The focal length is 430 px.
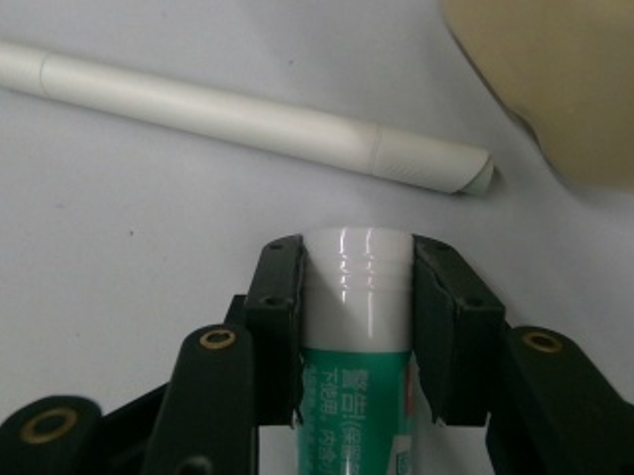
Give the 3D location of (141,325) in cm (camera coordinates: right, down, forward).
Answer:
(-4.5, 2.3, 11.0)

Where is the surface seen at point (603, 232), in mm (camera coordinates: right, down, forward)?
(72, -1, 109)

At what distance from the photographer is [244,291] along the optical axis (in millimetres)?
110

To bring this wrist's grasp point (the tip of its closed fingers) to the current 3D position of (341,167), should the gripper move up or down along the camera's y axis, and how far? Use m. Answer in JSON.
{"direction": "up", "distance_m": 0.024}

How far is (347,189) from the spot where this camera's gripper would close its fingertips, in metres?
0.019

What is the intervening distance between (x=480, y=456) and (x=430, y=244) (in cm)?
5.6

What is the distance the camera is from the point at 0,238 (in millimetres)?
115

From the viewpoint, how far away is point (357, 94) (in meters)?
0.117

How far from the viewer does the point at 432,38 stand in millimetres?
119

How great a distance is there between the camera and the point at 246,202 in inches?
4.49

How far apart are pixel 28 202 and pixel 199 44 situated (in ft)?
0.212

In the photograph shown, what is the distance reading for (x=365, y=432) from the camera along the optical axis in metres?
0.070

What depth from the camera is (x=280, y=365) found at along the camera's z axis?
66 millimetres

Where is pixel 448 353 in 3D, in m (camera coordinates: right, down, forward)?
(0.020, 0.018, 0.066)

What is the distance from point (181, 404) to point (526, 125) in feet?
0.350

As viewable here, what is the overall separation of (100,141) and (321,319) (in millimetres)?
87

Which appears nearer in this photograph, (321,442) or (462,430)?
(321,442)

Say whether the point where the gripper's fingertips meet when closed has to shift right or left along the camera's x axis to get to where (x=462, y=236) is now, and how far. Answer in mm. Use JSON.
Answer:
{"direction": "right", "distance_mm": 30}

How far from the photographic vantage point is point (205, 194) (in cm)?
11.5

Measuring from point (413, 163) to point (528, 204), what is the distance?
0.034 meters

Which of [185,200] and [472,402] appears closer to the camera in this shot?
[472,402]

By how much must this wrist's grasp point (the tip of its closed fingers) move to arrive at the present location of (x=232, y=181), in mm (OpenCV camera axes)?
(-30, -22, 3)

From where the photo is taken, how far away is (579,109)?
86 mm

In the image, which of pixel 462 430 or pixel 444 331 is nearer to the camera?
pixel 444 331

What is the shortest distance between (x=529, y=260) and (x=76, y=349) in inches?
4.66
